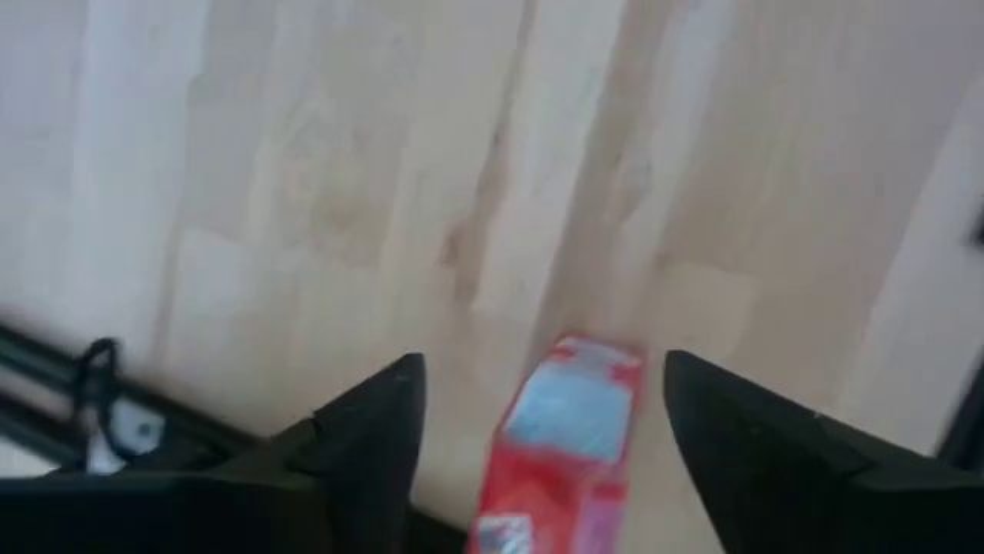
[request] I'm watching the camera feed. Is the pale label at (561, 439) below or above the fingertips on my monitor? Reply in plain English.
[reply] The pale label at (561, 439) appears below the fingertips in the photo.
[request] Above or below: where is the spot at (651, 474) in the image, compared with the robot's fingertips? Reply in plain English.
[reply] In the image, the spot at (651, 474) is below the robot's fingertips.
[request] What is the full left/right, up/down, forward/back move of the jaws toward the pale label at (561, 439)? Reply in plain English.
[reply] Using the gripper's own axes, the move from the fingertips to the pale label at (561, 439) is 0.9 cm to the right, 4.0 cm down and 2.7 cm forward.
